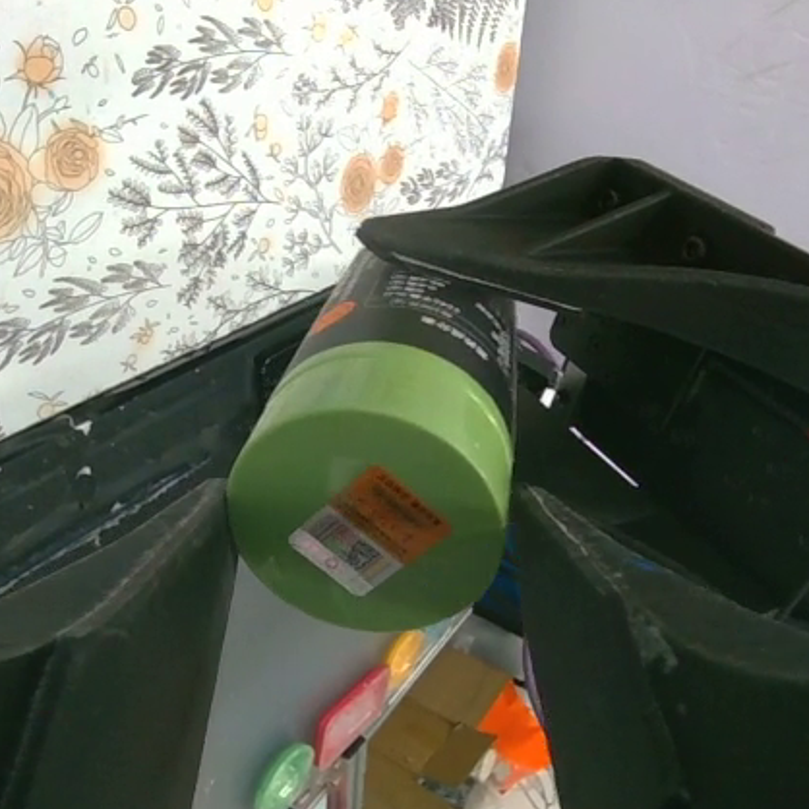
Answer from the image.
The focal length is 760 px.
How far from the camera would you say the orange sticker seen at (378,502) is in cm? 13 cm
